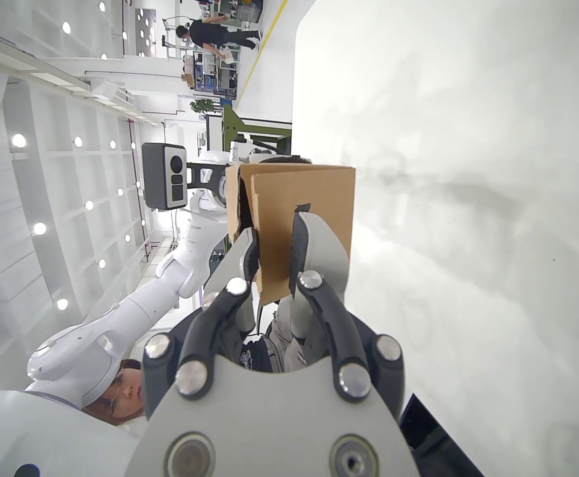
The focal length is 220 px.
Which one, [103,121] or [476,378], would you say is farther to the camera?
[103,121]

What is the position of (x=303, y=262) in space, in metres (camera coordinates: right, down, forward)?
(0.008, 0.017, 0.098)

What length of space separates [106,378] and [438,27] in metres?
0.722

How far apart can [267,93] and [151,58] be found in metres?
2.823

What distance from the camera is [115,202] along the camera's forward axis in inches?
185.23

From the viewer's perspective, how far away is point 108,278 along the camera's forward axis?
14.333 ft

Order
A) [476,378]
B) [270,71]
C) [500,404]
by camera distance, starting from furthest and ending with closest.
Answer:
[270,71], [476,378], [500,404]

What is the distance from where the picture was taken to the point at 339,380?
0.055 meters

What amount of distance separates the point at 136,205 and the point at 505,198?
6.739 metres

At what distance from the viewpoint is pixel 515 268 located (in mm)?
155

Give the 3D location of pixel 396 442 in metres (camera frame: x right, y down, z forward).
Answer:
(0.026, 0.050, 0.044)

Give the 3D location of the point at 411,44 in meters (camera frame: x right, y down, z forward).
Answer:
(0.145, -0.207, 0.231)

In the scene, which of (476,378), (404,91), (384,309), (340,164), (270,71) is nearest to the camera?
(476,378)

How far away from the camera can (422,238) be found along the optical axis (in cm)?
24.0

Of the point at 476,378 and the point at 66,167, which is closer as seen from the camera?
the point at 476,378

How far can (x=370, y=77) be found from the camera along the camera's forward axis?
29.8 centimetres

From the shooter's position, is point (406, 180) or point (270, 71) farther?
point (270, 71)

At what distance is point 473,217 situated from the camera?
0.610 feet

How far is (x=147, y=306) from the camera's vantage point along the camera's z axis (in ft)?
1.475

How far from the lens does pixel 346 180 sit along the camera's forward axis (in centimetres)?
14.4

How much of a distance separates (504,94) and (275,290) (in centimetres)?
23.4

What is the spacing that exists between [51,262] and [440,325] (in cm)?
503.7

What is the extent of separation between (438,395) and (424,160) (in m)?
0.267
